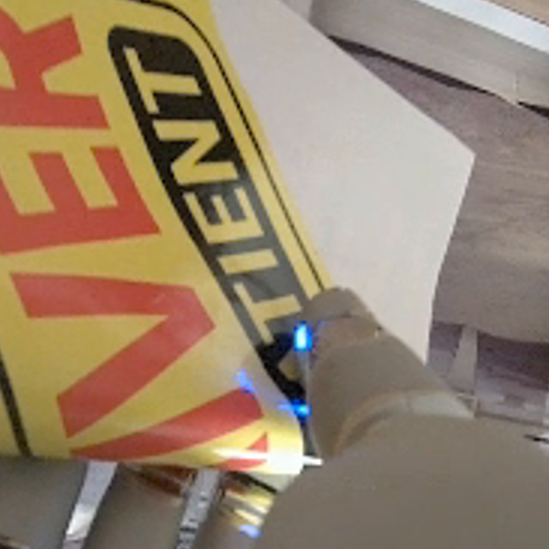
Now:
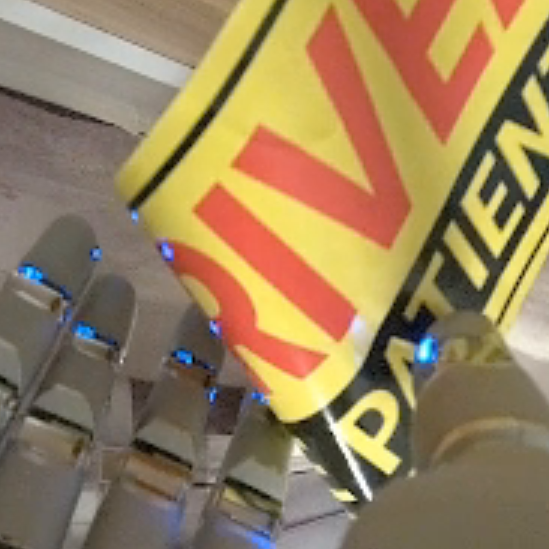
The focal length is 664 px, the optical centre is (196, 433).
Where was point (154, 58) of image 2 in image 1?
[548, 32]
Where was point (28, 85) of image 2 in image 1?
[425, 58]
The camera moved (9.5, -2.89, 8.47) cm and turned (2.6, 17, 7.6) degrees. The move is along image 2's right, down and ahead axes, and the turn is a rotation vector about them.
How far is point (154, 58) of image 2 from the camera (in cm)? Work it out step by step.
Same point in image 1: (548, 32)
Lens distortion: small, but non-square pixels can throw off triangulation
Depth ≈ 48.0 cm
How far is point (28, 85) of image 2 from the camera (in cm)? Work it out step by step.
Same point in image 1: (425, 58)
Lens distortion: small, but non-square pixels can throw off triangulation
Depth ≈ 43.9 cm
